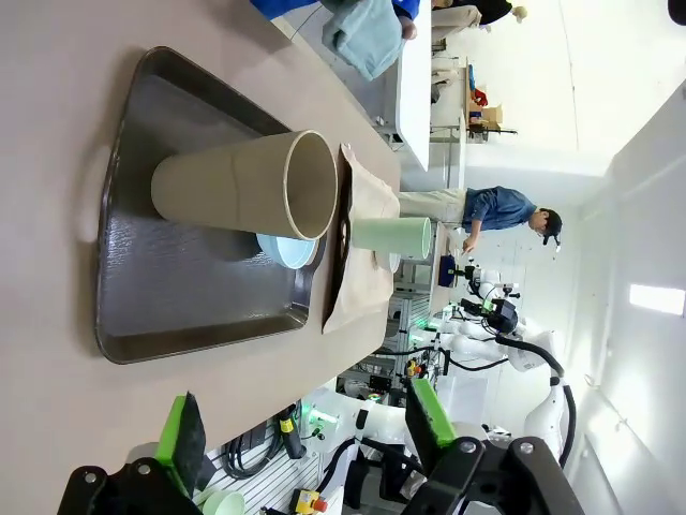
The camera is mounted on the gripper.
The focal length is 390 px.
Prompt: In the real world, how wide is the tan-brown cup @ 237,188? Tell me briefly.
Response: For the tan-brown cup @ 237,188, the width is 7.1cm.

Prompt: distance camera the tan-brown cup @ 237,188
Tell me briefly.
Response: The depth of the tan-brown cup @ 237,188 is 27.7cm.

